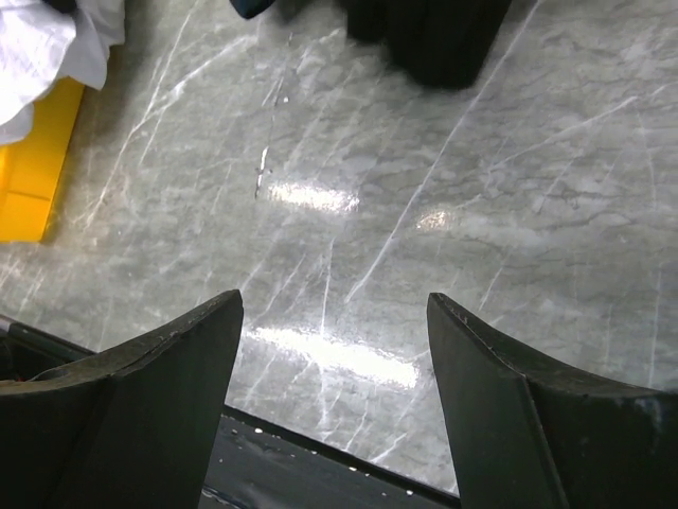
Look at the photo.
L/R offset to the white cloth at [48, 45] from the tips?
Left 25.2 cm
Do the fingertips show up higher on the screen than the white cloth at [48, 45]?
No
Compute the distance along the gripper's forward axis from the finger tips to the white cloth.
About 27.7 cm
